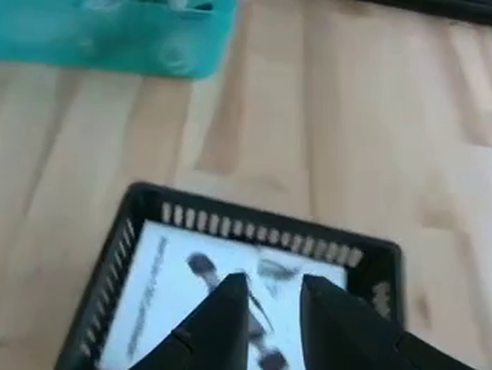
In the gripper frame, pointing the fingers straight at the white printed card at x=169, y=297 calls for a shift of 0.05 m to the left and 0.07 m down.
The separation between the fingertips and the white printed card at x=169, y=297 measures 0.14 m.
